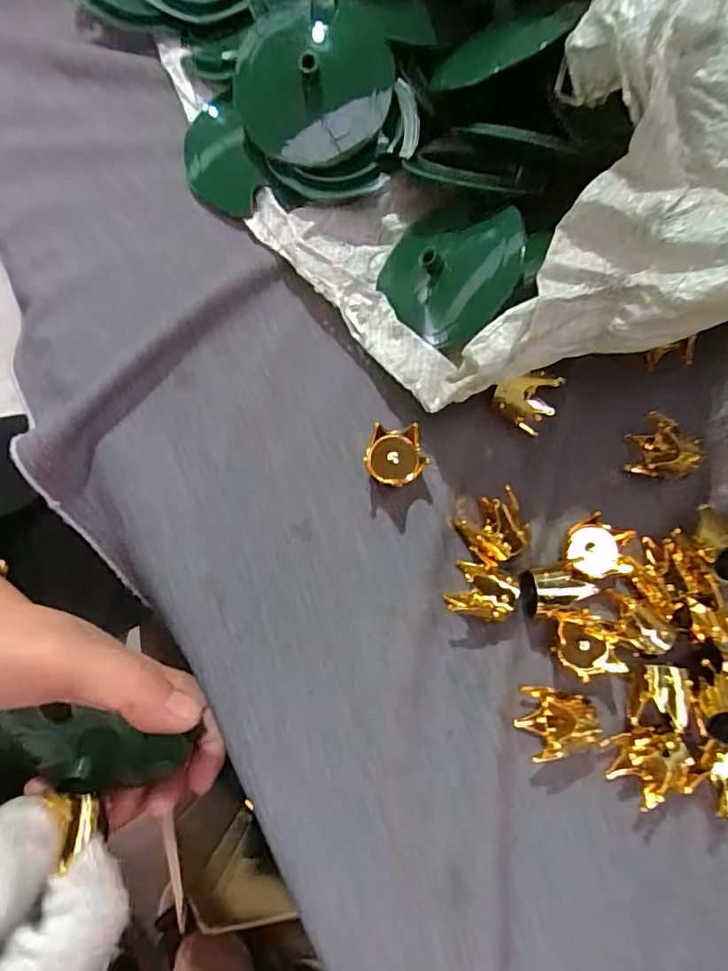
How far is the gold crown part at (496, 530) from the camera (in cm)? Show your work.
Endpoints: (470, 498), (500, 566)
Physical size ≈ 3.3 cm
Size in the image = √((500 − 470)² + (566 − 498)²) = 74 px
Focal length ≈ 550 px
Distance from the camera = focal length × physical size / size in the image = 550 × 3.3 / 74 = 24.5 cm
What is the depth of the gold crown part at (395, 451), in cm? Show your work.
Endpoints: (363, 460), (428, 460)
Physical size ≈ 3.0 cm
Size in the image = 428 − 363 = 65 px
Distance from the camera = focal length × physical size / size in the image = 550 × 3.0 / 65 = 25.4 cm
